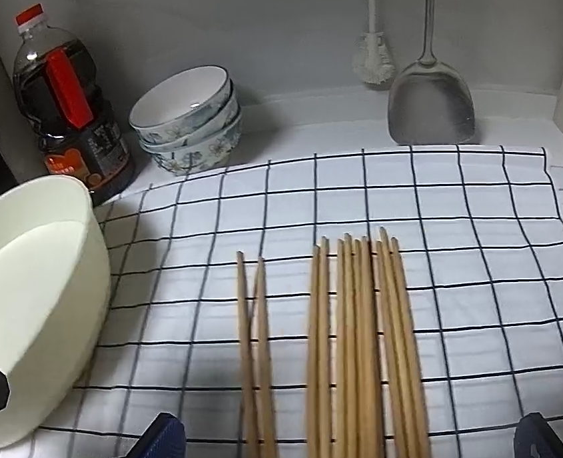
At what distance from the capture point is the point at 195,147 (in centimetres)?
41.1

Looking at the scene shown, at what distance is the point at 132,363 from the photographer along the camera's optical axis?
301 mm

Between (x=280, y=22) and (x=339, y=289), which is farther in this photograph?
(x=280, y=22)

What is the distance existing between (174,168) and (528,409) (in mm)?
398

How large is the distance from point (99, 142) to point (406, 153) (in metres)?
0.34

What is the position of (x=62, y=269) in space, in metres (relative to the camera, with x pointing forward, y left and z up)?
(0.371, 0.222, -0.029)

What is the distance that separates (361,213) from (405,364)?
6.14 inches

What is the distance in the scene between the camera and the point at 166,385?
0.925 ft

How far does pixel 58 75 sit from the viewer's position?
370 mm

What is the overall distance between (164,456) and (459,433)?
0.20 metres

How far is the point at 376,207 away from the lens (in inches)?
14.65

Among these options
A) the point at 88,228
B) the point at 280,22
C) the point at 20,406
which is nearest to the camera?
the point at 20,406

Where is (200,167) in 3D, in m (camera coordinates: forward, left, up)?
(0.436, 0.088, 0.068)

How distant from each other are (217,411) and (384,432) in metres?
0.11

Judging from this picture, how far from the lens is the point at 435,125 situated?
0.39 meters

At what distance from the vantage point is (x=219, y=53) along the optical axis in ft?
1.52

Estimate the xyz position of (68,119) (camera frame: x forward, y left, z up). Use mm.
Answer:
(410, 241, 133)

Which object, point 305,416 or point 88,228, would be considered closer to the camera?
point 305,416

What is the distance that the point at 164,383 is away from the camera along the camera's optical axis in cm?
28.3

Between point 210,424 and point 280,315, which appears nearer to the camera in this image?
point 210,424

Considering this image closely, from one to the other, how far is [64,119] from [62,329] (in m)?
0.26

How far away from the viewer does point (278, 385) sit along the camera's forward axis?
10.44 inches

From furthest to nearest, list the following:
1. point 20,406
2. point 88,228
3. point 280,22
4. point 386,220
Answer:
point 280,22 → point 386,220 → point 88,228 → point 20,406
